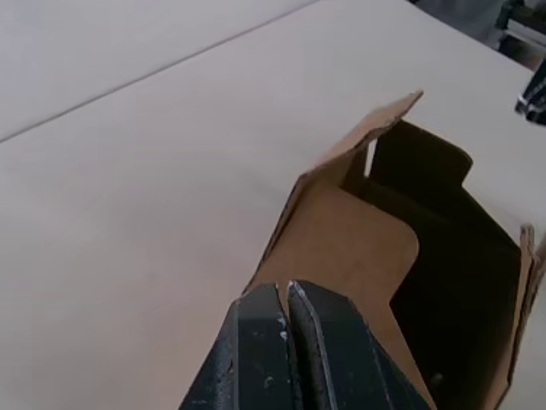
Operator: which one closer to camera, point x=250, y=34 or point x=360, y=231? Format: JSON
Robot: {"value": "point x=360, y=231"}
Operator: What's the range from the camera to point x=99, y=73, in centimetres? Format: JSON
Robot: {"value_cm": 32.6}
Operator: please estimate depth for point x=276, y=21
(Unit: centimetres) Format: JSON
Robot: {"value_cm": 46.5}
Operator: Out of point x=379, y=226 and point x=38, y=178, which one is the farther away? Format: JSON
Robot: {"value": "point x=38, y=178"}
